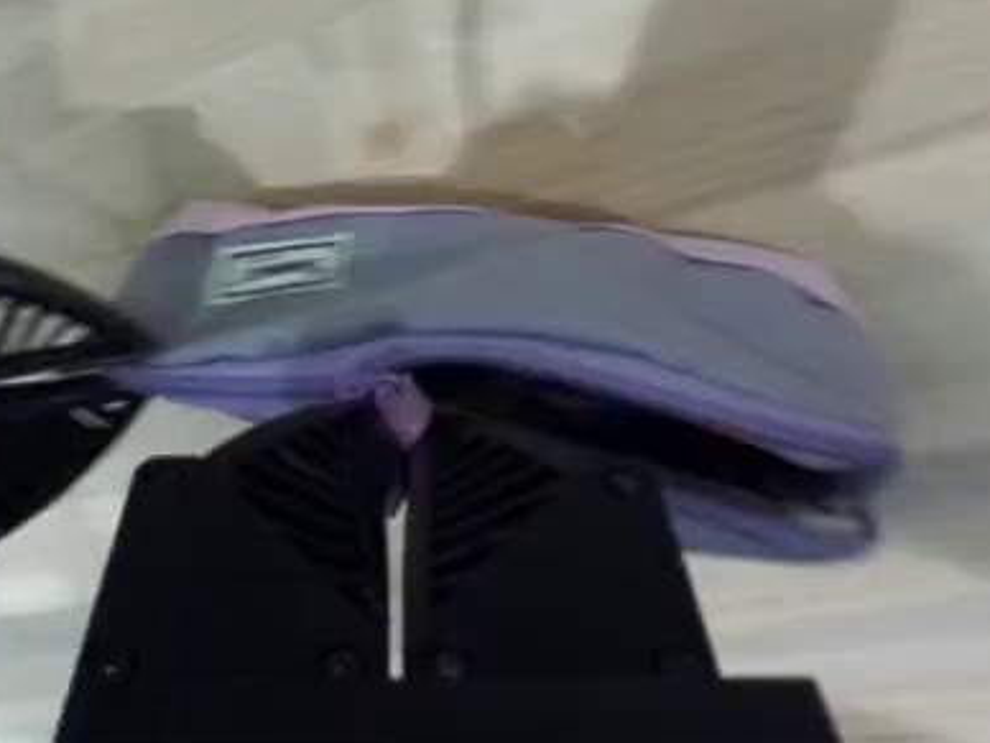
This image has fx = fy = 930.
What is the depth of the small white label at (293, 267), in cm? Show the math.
Actual size ≈ 4.2 cm
Opposite edges: (207, 277), (347, 261)
Apparent size = √((347 − 207)² + (277 − 261)²) = 141 px
Distance from the camera = focal length × actual size ÷ apparent size = 930 × 4.2 ÷ 141 = 27.7 cm
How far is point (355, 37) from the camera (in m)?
0.291
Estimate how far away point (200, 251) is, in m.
0.280
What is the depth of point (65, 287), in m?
0.228
